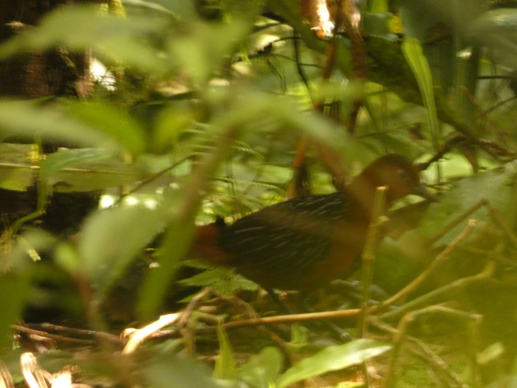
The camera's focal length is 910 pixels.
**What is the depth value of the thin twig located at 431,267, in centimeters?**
about 50.2 cm

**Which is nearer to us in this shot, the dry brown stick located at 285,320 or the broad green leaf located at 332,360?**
the broad green leaf

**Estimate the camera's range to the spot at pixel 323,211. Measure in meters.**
about 0.765 m

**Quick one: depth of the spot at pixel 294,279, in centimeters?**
about 76.4 cm

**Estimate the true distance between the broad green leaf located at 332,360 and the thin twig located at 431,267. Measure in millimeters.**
about 117 mm

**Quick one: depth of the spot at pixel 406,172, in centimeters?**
about 80.0 cm

